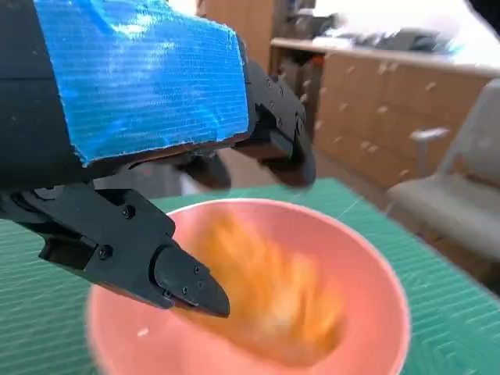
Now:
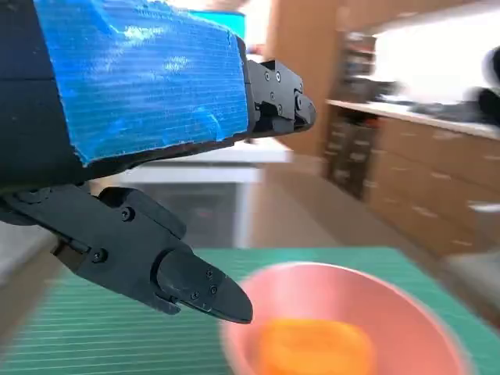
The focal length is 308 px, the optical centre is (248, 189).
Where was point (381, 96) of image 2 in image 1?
[324, 31]
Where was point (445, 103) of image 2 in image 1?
[384, 32]
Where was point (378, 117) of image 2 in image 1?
[323, 55]
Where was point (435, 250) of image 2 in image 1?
[381, 182]
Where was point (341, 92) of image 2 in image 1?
[285, 30]
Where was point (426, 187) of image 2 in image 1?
[371, 121]
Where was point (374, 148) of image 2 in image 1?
[320, 87]
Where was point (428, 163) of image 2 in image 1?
[372, 97]
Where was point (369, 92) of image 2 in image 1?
[312, 28]
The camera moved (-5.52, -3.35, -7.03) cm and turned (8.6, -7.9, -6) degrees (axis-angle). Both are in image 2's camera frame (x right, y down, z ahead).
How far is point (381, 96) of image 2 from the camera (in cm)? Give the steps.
Match in image 1: (324, 31)
Lens distortion: small
Without the rotation = (324, 31) rotated by (-8.6, 7.9, 6) degrees = (378, 90)
Parallax in y = 90 - 96 = -6 px, too small to triangulate
Estimated depth ≈ 261.5 cm
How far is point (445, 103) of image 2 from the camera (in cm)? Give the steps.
Match in image 1: (384, 32)
Lens distortion: small
Without the rotation = (384, 32) rotated by (-8.6, 7.9, 6) degrees = (442, 94)
Parallax in y = 94 - 103 = -9 px, too small to triangulate
Estimated depth ≈ 203.1 cm
